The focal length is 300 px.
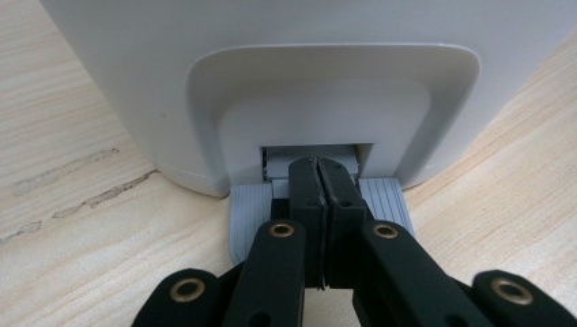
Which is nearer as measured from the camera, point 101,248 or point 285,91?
point 285,91

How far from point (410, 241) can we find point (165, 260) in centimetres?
8.8

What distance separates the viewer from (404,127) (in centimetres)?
9.8

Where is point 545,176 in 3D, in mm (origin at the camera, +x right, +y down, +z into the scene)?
(120, 6, 138)

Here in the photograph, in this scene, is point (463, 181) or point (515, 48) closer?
point (515, 48)

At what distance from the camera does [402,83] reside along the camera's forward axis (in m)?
0.080

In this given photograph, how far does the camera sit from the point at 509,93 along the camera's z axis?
86 mm

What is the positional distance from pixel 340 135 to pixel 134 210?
9.0 centimetres

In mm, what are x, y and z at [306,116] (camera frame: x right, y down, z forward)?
(6, -15, 91)

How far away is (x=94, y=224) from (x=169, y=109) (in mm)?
74

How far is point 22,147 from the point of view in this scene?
0.142 meters

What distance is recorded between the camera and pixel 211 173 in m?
0.106

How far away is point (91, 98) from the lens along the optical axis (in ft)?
0.533

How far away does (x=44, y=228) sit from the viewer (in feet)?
0.386

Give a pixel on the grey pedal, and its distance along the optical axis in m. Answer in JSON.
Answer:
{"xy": [252, 218], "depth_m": 0.095}

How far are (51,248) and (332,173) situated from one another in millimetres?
111

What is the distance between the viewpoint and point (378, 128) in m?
0.098
